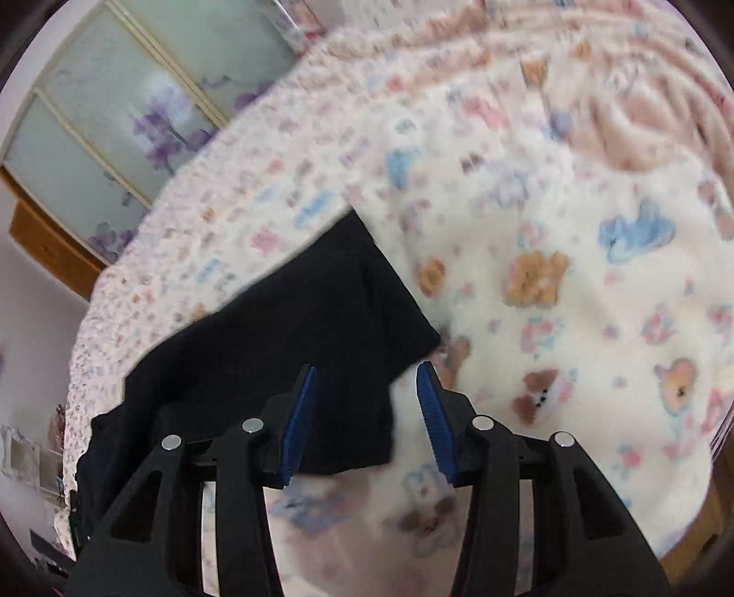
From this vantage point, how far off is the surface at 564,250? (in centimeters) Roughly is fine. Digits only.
12
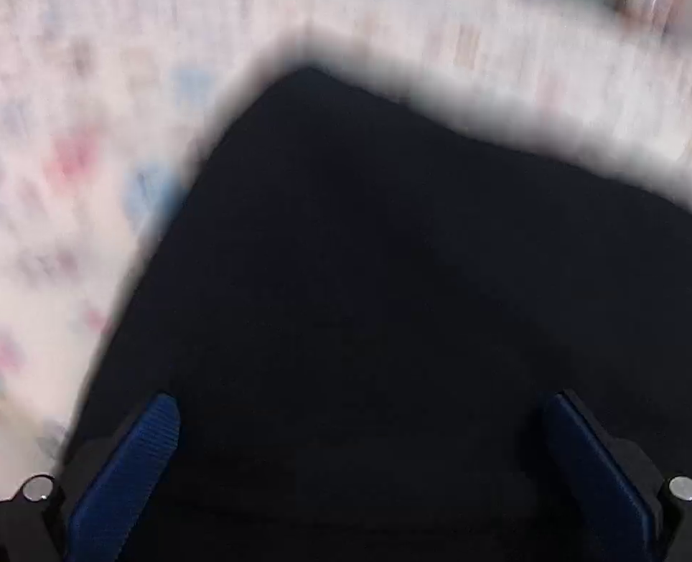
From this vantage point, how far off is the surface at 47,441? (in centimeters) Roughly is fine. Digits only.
11
